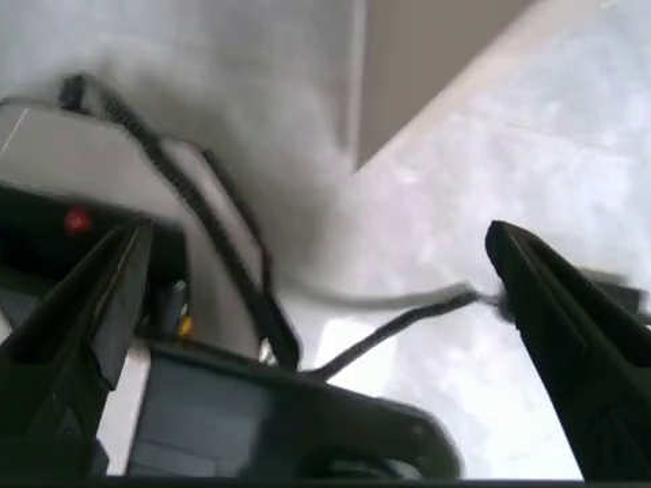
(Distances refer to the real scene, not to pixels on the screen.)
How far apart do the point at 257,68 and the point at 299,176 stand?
0.647 ft

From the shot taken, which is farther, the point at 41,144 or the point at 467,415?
the point at 467,415

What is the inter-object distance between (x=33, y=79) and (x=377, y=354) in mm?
778

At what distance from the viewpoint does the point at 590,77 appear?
77.7 cm

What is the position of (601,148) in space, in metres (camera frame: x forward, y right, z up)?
(0.796, 0.470, 0.164)

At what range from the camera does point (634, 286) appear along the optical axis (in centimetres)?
80.9

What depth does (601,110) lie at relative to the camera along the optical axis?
78.7 cm

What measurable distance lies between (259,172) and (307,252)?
6.44 inches

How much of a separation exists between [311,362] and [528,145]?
53.6 centimetres

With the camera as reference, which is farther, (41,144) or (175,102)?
(175,102)

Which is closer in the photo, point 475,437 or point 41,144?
point 41,144

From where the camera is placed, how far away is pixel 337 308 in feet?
2.63

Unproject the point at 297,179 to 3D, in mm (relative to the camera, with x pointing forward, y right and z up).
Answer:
(774, -51, 113)

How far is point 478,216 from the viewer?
0.79 meters

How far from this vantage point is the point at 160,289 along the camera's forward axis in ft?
1.62

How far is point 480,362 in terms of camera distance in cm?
80.6

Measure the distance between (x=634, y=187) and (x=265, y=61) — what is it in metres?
0.67

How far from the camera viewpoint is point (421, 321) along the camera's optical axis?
80.2cm

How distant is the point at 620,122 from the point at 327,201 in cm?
51.4

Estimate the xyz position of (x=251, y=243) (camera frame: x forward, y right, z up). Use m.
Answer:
(0.551, -0.094, 0.001)

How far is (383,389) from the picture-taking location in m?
0.81
